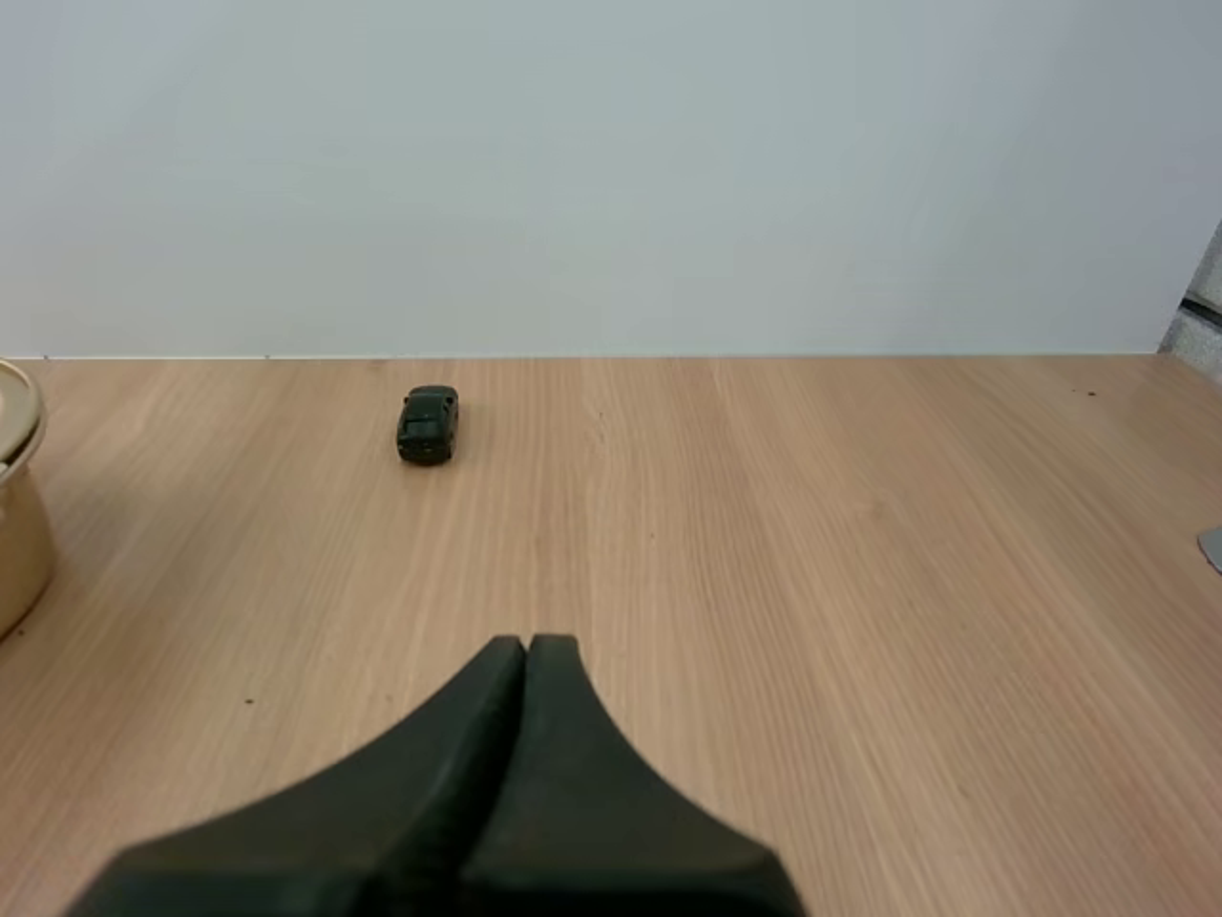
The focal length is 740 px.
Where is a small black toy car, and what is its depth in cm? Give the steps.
Pixel: (430, 405)
Endpoints: (399, 420), (455, 428)
Size in pixels = √((455 - 399)² + (428 - 420)²) = 57 px
Real size ≈ 3.0 cm
Distance = focal length × real size / size in pixels = 740 × 3.0 / 57 = 38.9 cm
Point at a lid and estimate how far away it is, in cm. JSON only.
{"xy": [20, 396], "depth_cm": 28.8}
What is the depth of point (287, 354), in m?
0.475
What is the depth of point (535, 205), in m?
0.430
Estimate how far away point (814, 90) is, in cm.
40.4
